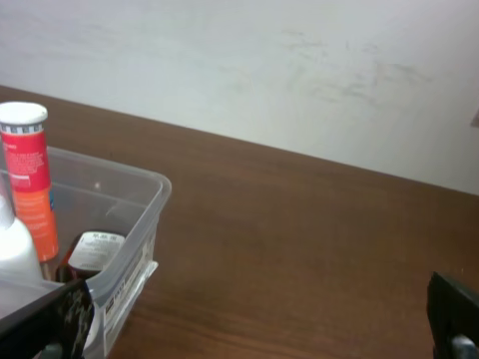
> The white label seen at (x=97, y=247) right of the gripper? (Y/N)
N
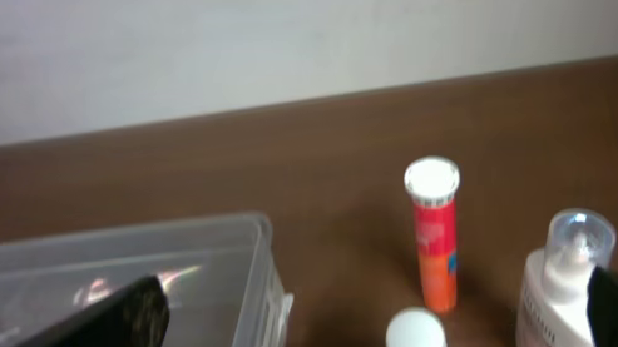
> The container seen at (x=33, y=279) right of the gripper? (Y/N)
N
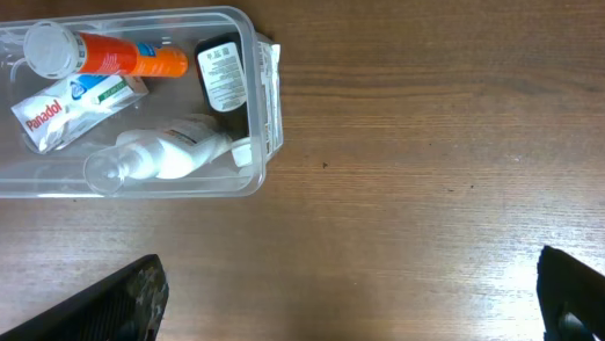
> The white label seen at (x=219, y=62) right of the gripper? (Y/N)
N
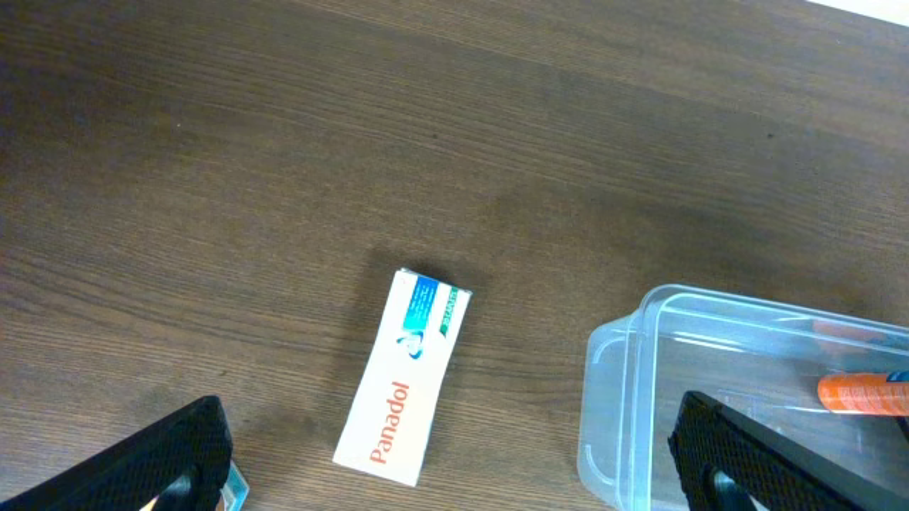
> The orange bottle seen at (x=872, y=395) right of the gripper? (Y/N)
Y
